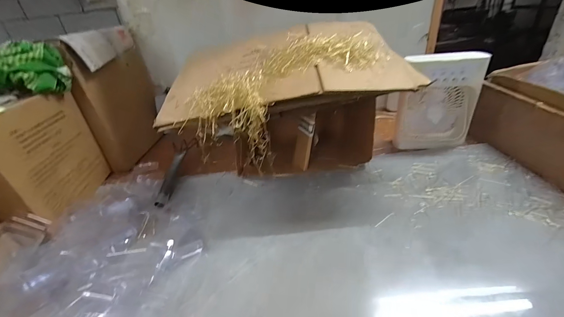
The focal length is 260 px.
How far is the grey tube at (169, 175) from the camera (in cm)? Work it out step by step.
Edges: (181, 151), (159, 207)
True size ≈ 16.4 cm
Size in pixels = √((181 − 159)² + (207 − 151)²) = 60 px
Distance from the camera = focal length × true size / size in pixels = 260 × 16.4 / 60 = 71.1 cm
